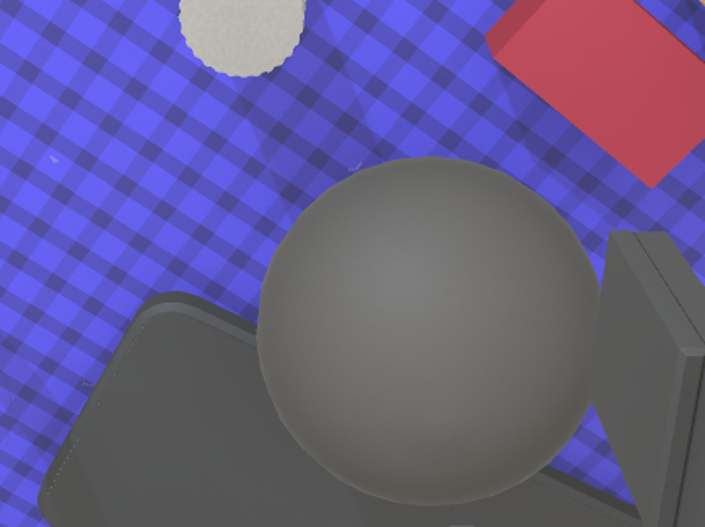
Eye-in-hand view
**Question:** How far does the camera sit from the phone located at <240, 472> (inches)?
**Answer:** 10.5 inches.

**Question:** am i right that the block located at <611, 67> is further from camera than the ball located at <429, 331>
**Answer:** Yes.

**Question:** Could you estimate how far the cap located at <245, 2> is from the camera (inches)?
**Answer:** 7.7 inches.

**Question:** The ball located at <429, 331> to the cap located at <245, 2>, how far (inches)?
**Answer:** 2.6 inches.

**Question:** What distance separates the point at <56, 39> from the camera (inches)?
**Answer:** 8.9 inches.

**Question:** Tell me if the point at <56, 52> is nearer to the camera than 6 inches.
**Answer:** No.

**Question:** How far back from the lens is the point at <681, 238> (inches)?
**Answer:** 9.8 inches.

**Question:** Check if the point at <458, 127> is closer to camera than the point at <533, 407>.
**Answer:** No.

